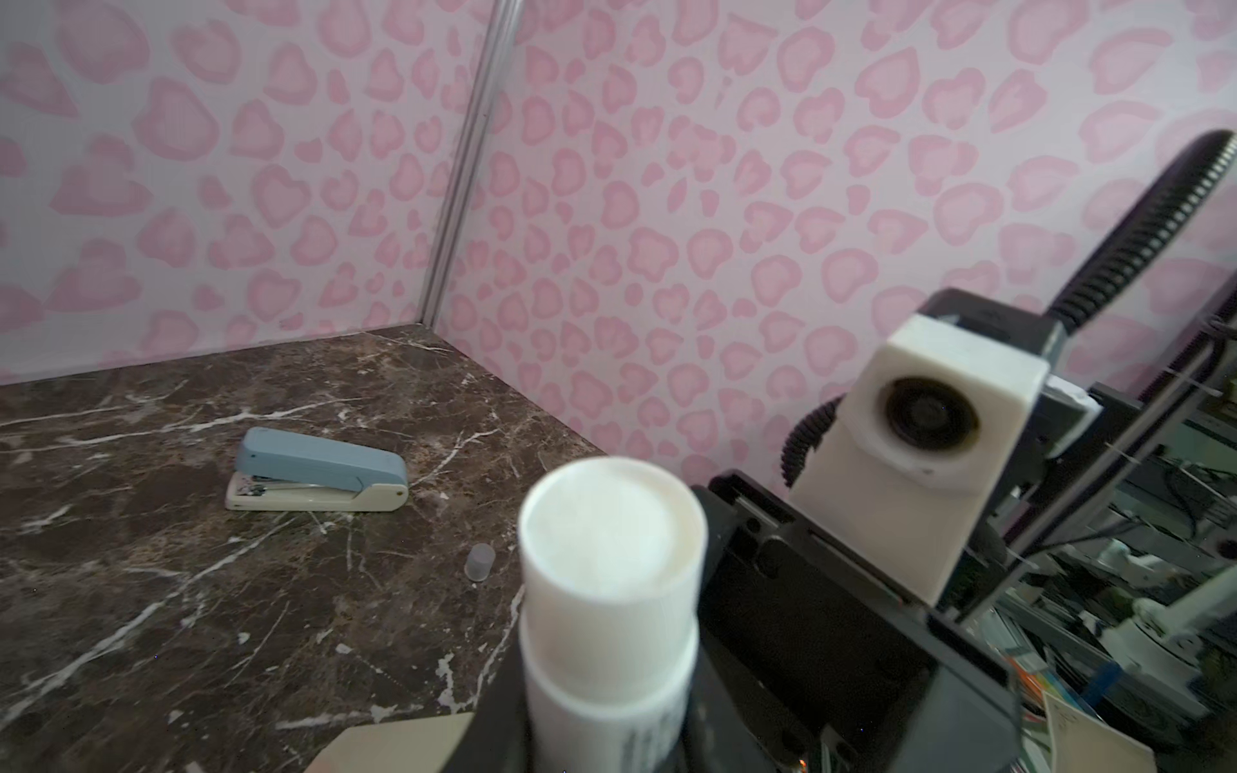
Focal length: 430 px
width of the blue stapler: 6.8 cm
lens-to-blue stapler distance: 40.0 cm
